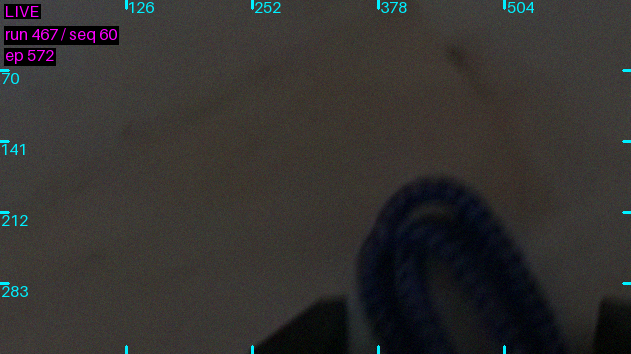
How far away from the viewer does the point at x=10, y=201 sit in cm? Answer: Around 11.4 centimeters.
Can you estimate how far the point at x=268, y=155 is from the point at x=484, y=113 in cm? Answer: Around 3.2 centimeters.
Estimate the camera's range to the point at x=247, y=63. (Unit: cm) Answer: Around 11.7 centimeters.
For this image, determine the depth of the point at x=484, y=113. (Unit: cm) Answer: Around 10.9 centimeters.
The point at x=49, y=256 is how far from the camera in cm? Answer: Around 11.1 centimeters.
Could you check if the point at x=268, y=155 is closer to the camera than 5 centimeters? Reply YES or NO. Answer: NO.
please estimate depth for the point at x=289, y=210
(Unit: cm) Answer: Around 10.9 centimeters.
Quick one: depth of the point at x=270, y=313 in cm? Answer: Around 10.5 centimeters.
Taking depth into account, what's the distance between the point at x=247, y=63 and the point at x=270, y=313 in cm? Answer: Around 3.8 centimeters.
